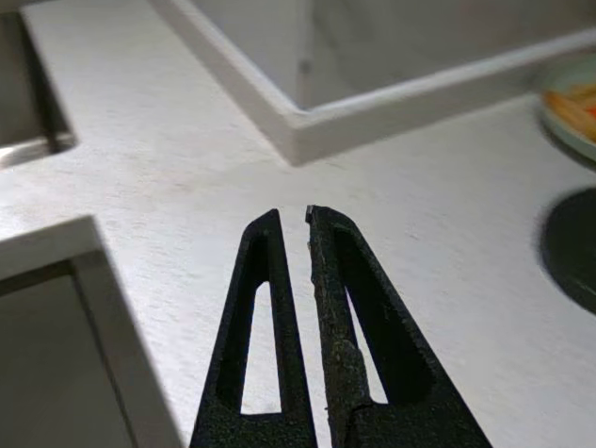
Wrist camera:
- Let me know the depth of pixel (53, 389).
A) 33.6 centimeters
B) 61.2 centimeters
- B
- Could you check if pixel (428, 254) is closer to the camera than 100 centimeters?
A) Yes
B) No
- A
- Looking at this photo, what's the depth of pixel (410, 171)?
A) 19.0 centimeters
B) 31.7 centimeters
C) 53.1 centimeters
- C
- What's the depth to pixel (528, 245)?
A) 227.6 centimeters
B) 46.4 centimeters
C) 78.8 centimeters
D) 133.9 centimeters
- B
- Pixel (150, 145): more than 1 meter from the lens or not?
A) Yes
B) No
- B
